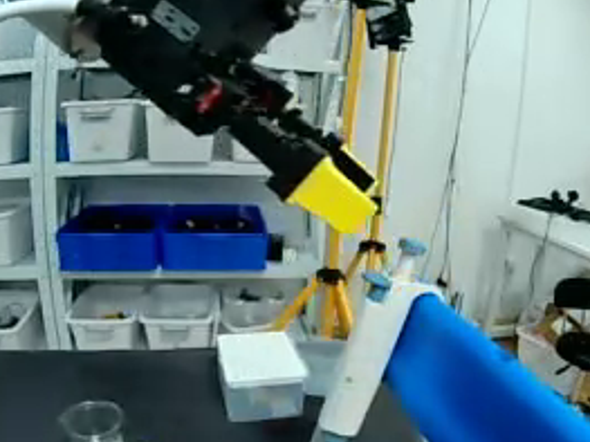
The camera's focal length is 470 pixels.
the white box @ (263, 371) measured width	108 millimeters
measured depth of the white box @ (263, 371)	590 millimeters
